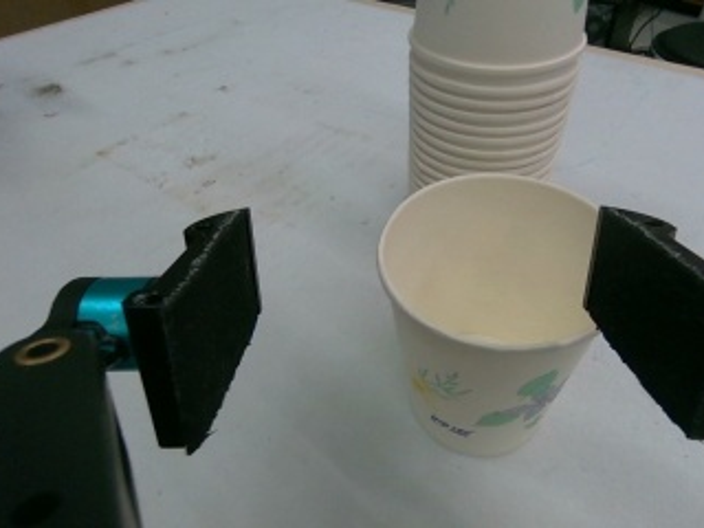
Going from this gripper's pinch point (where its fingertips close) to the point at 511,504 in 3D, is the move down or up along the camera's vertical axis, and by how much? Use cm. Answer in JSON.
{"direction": "down", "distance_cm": 7.6}

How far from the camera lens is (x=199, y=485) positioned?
0.575 ft

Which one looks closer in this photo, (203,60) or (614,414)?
(614,414)

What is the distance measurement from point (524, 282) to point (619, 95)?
0.897 ft

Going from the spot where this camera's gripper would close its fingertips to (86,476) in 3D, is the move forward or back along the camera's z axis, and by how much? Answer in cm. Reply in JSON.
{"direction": "back", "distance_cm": 6.2}

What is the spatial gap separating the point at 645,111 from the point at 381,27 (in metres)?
0.283

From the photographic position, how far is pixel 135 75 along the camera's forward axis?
45.0 centimetres

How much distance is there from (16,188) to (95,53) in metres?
0.241

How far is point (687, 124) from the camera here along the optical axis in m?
0.324

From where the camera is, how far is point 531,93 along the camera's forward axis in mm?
178

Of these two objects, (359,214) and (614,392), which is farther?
(359,214)

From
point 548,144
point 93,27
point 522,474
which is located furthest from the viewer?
point 93,27

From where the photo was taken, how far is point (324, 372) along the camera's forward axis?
0.204m

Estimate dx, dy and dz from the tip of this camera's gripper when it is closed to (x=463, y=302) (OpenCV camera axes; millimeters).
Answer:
(28, 9, 77)

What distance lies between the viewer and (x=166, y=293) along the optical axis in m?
0.074

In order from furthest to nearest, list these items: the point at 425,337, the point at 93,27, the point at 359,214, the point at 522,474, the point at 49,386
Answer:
the point at 93,27, the point at 359,214, the point at 522,474, the point at 425,337, the point at 49,386

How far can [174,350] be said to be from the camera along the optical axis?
7.4 centimetres

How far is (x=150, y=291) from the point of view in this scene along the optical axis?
76mm

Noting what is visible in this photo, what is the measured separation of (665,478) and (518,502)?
54 mm

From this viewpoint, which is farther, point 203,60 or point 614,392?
point 203,60

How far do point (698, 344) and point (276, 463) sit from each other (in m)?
0.150

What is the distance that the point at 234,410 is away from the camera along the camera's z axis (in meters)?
0.195

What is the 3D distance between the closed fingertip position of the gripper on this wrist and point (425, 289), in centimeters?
6.7

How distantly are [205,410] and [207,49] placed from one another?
486mm

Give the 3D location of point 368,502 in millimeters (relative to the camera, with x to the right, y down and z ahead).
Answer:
(6, 83, 165)

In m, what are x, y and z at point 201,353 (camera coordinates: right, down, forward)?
(-0.025, 0.015, 0.081)

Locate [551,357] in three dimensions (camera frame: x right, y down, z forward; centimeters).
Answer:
(4.7, 2.2, 10.9)
